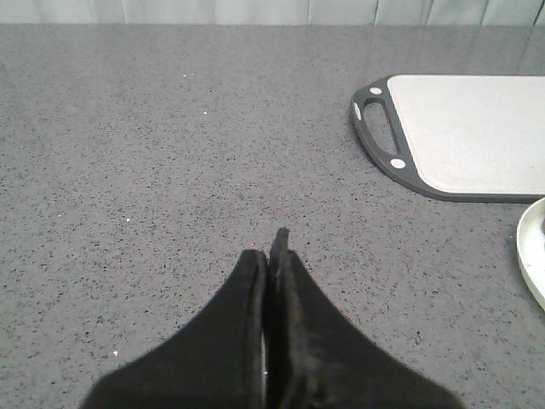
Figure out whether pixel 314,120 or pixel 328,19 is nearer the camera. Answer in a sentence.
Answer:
I'd say pixel 314,120.
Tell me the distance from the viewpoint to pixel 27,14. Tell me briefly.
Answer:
Somewhere near 72.0 cm.
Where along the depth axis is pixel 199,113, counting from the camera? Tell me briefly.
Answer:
52.9 cm or so.
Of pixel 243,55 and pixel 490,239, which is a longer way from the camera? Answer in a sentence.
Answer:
It would be pixel 243,55.
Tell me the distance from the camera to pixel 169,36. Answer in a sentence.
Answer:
The depth is 69.9 cm.
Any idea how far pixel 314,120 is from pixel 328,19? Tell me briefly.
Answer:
Just about 29.9 cm.
